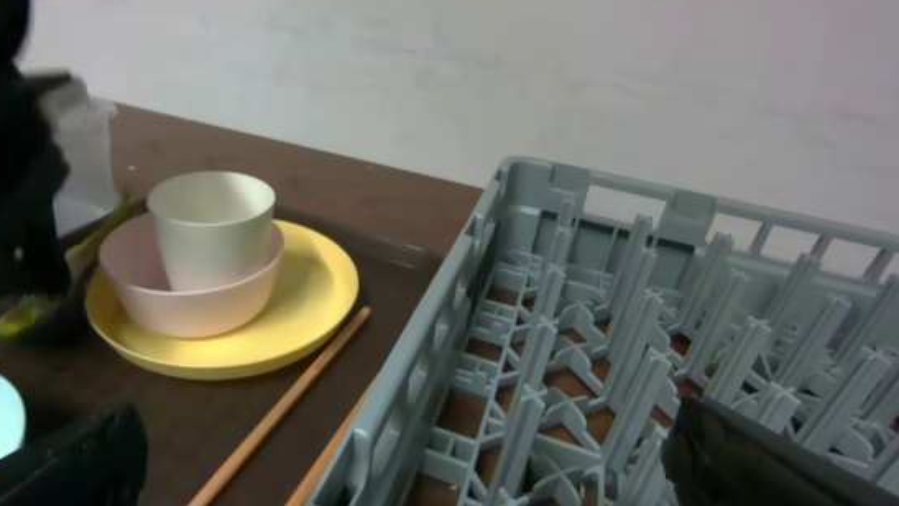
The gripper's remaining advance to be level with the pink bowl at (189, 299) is 20.4 centimeters.
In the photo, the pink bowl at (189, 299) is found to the left of the gripper.
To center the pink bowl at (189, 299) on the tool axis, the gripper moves 12.6 centimeters left and 8.8 centimeters down.
